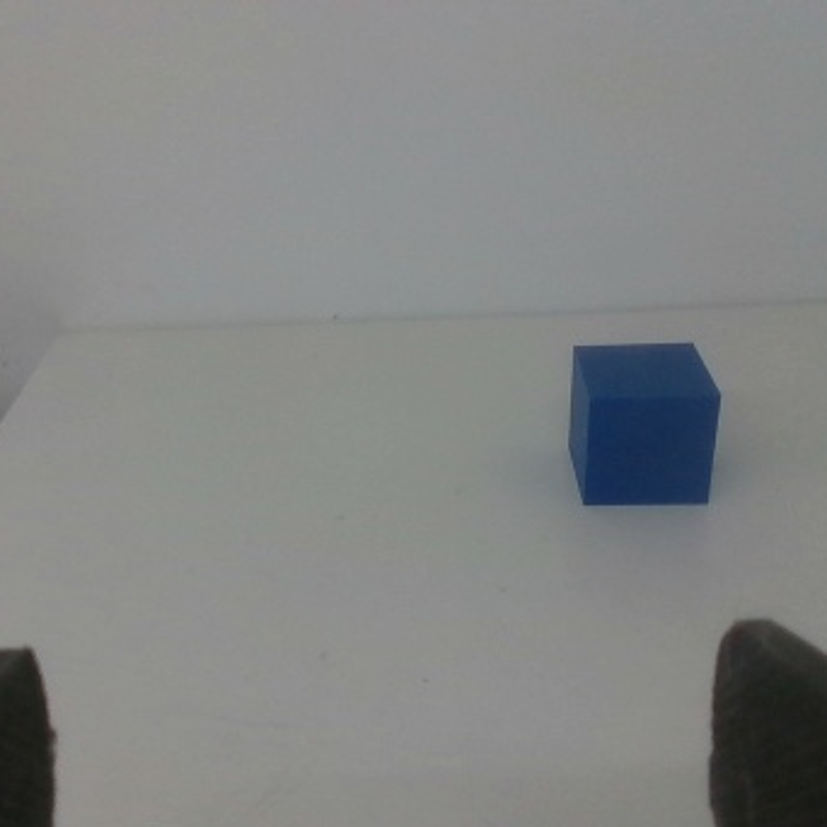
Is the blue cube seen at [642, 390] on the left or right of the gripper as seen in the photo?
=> That's right.
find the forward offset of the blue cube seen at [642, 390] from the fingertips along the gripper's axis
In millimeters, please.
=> Close to 318 mm.
